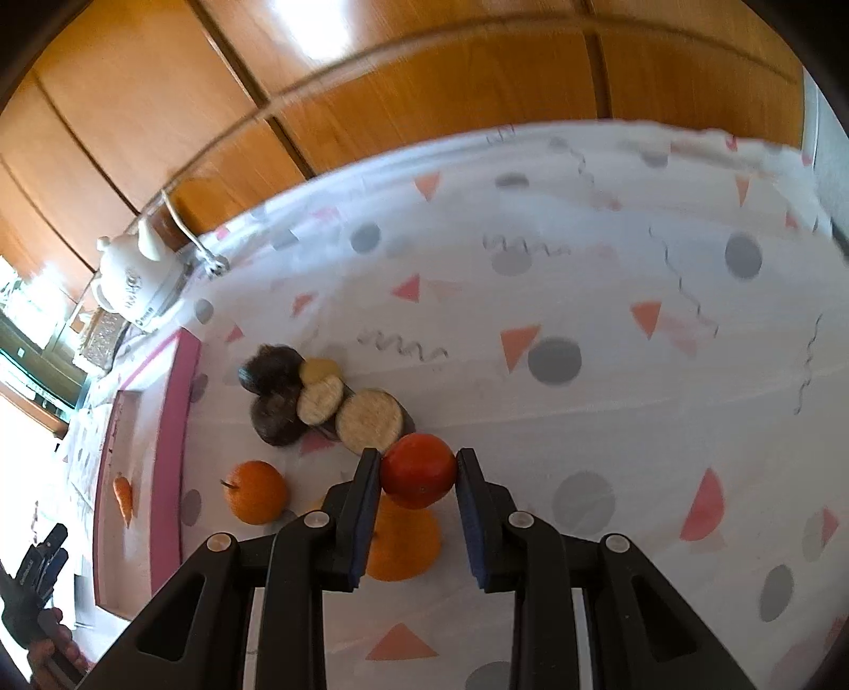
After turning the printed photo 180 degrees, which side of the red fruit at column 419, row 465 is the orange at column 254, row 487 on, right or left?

Right

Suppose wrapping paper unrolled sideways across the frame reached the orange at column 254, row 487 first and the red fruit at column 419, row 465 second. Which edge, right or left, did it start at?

Left

